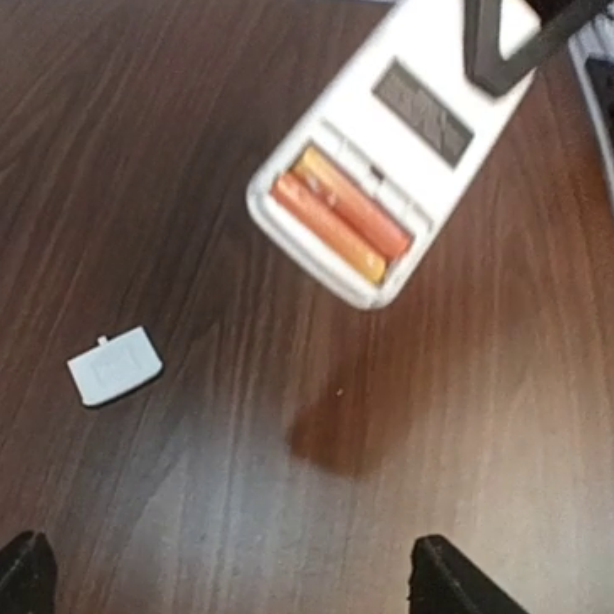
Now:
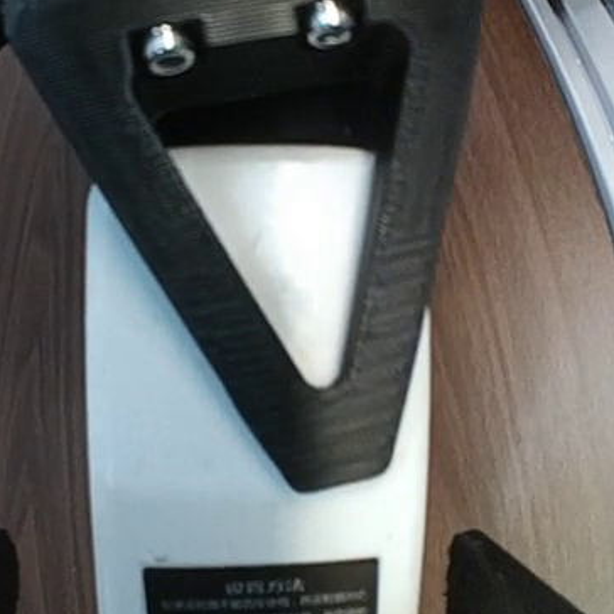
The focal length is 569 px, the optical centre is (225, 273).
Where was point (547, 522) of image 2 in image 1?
[583, 536]
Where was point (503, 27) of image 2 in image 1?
[600, 220]
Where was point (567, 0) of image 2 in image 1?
out of view
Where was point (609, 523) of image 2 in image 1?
out of view
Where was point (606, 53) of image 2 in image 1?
out of view
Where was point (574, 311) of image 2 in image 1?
out of view
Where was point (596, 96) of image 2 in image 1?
out of view
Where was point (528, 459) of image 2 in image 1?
[577, 494]
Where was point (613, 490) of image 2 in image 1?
out of view
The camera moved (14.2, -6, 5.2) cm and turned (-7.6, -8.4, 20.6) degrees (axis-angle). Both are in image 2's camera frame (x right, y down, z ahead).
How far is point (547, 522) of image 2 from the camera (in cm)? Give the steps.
Same point in image 1: (583, 536)
Lens distortion: too large to triangulate
Depth by eye ≈ 16.7 cm
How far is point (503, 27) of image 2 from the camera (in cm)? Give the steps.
Same point in image 1: (600, 220)
Lens distortion: too large to triangulate
Depth by eye ≈ 24.6 cm
